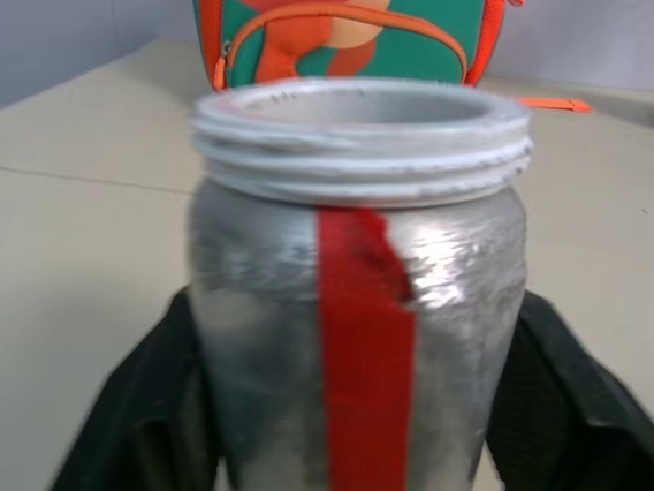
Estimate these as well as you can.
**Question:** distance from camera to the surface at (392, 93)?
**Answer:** Somewhere near 7.9 cm.

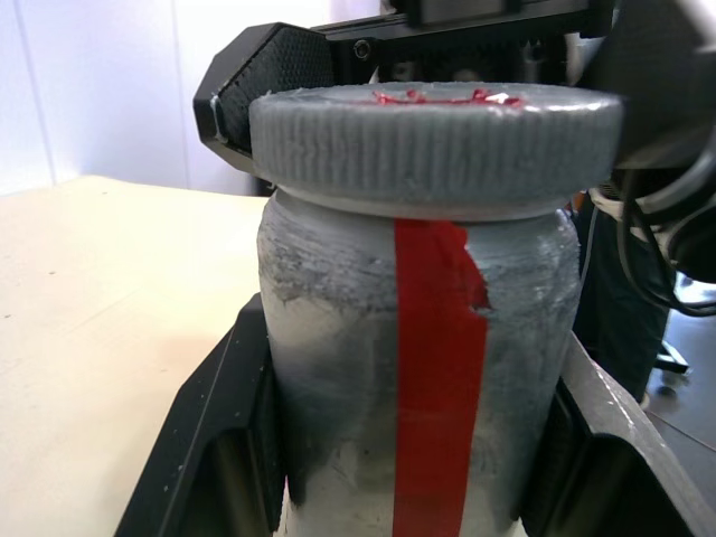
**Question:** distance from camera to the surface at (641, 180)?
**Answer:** Somewhere near 23.0 cm.

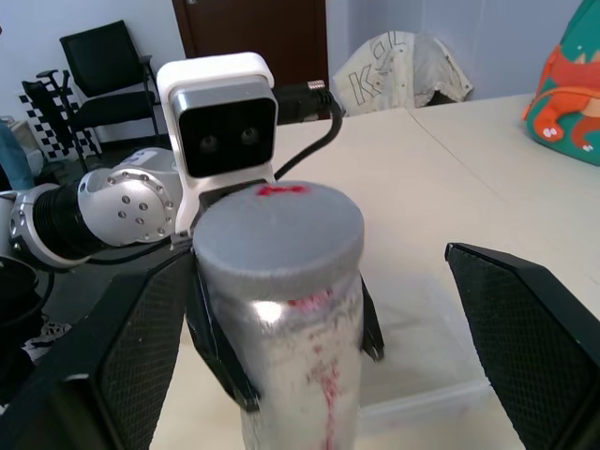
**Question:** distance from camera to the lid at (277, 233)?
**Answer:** Somewhere near 10.0 cm.

